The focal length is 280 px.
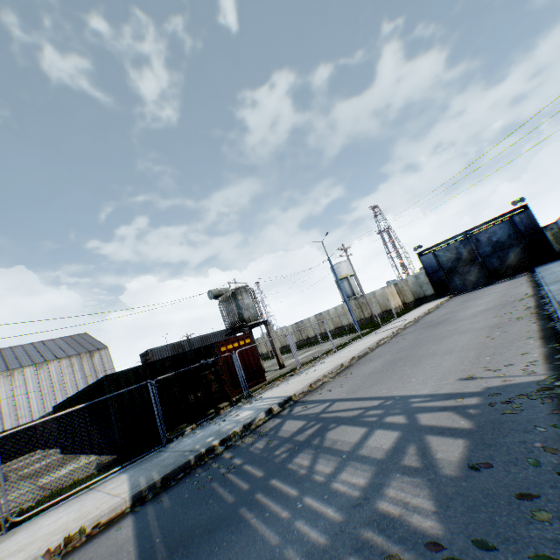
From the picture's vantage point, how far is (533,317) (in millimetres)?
9180

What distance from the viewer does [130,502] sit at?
19.3 ft

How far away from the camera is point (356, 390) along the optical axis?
27.1 ft

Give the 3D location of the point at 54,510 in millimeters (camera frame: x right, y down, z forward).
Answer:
(-5469, 5597, 6797)

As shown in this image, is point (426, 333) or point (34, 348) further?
point (34, 348)

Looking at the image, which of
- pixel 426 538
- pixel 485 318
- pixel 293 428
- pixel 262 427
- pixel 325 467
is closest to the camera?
pixel 426 538

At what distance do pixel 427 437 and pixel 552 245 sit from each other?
3307cm

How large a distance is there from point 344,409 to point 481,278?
31.3 metres

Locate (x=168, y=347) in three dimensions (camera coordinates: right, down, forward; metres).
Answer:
(-13.00, 7.90, 32.62)

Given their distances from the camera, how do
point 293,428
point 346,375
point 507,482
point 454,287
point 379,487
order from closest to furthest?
point 507,482 < point 379,487 < point 293,428 < point 346,375 < point 454,287

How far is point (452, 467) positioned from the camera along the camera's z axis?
3.40 meters

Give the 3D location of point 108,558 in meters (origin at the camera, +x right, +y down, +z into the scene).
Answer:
(-2.57, 4.18, 4.20)

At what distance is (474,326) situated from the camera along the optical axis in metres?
11.1

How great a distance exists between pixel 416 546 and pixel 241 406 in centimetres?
923

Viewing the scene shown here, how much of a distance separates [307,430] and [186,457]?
327cm

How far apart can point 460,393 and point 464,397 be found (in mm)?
259

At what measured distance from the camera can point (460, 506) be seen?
2793mm

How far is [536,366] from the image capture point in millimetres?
5371

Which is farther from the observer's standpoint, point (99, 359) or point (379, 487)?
point (99, 359)

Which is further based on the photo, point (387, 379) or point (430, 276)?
point (430, 276)

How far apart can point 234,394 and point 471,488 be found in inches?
510

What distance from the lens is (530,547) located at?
217 cm

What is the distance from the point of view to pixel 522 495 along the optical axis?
2648mm
